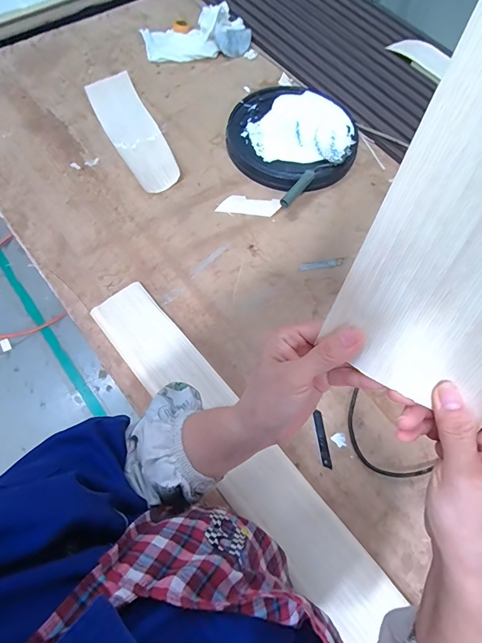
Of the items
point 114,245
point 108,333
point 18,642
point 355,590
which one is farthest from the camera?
point 114,245

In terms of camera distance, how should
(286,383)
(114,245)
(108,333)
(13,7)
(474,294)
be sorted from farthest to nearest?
(13,7), (114,245), (108,333), (286,383), (474,294)

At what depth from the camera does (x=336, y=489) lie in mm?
599

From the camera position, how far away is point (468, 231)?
0.20 m

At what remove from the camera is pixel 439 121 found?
0.19 metres

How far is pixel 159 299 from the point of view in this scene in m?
0.71

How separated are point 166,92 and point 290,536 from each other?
3.480 feet

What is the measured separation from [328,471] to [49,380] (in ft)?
3.98

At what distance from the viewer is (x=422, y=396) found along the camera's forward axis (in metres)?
0.24

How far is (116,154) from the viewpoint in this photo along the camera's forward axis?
2.799ft

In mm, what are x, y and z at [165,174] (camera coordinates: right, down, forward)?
(-177, -342, 834)

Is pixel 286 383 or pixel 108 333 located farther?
pixel 108 333

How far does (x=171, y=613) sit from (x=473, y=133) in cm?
31.7

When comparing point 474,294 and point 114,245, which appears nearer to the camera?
point 474,294

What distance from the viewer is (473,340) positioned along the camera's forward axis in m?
0.22

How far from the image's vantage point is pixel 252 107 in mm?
894

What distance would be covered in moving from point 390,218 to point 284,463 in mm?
455

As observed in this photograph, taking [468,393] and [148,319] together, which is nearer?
[468,393]

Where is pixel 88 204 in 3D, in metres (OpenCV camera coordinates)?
(-0.338, -0.260, 0.793)

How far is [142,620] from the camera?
0.658ft

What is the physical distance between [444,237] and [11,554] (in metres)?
0.30

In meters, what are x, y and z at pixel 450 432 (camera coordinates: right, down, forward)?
(0.129, 0.068, 0.220)

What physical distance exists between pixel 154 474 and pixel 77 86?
3.415 ft
